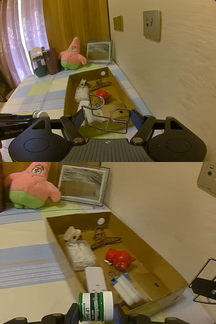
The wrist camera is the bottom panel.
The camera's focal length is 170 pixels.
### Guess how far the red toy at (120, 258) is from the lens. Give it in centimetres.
39.8 centimetres

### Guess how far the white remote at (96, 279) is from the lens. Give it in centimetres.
35.7 centimetres

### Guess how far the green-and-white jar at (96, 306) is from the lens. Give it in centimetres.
13.7 centimetres

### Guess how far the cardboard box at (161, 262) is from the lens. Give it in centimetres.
38.6 centimetres

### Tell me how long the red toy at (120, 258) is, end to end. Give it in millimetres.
66 millimetres

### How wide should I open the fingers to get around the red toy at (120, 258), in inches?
1.8 inches

